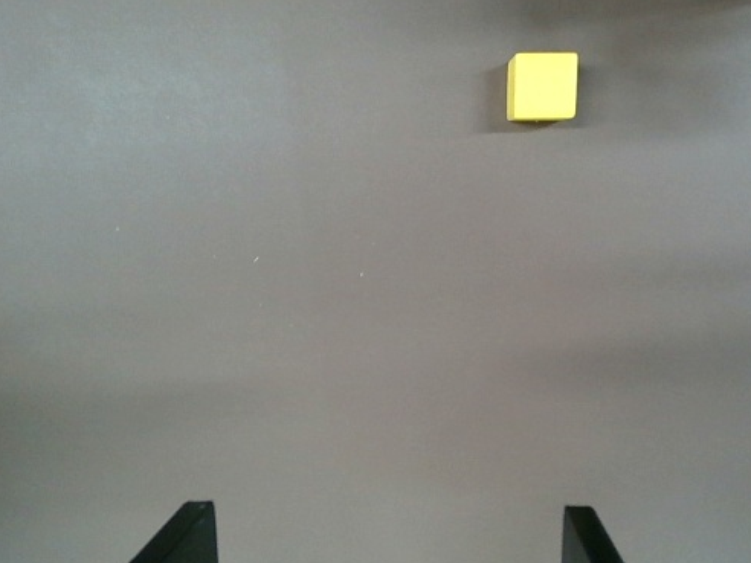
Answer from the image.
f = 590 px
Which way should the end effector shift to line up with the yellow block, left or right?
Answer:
right
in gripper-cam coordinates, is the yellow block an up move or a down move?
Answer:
up
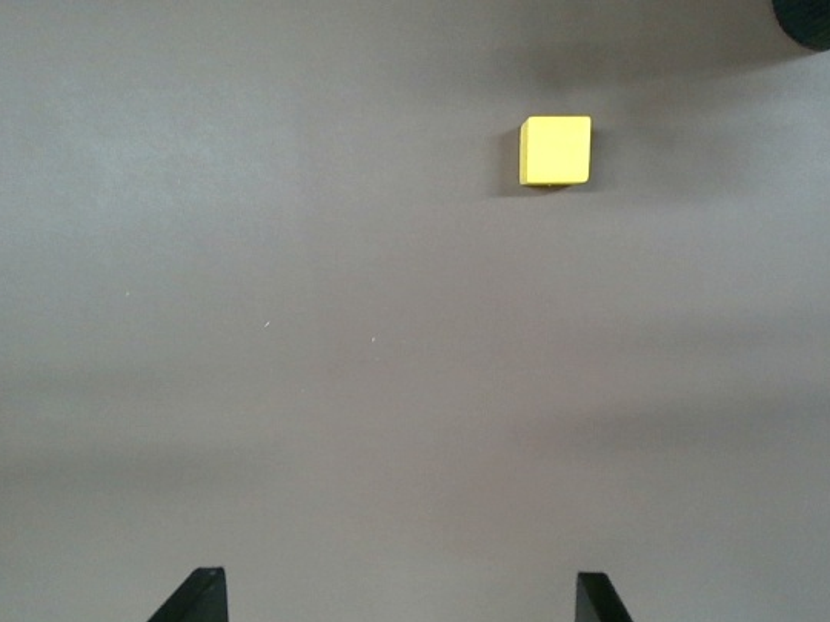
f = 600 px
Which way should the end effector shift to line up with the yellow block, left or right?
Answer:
right
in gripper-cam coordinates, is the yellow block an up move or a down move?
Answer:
up
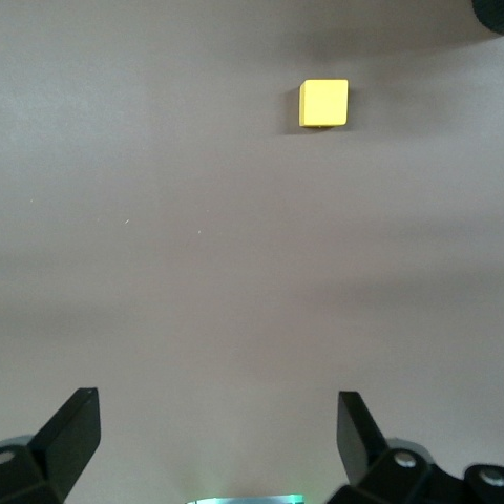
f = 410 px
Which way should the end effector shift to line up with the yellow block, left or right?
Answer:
right
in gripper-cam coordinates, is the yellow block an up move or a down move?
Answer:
up
